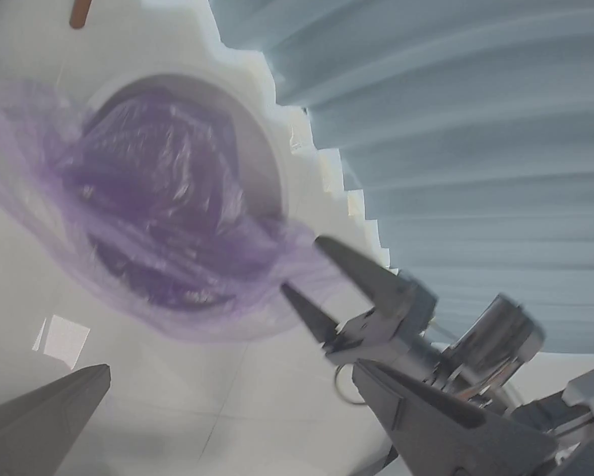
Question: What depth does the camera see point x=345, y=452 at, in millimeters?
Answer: I'd say 1089 millimeters.

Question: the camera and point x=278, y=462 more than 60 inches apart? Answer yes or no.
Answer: no

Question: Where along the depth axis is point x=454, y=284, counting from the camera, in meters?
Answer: 1.278 meters or so.

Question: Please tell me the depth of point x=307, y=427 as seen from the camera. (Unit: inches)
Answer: Close to 30.6 inches.

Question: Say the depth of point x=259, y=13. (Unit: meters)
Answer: Roughly 0.419 meters from the viewpoint.

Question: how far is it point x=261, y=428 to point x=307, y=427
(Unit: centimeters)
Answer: About 25.8 centimeters, straight-line.

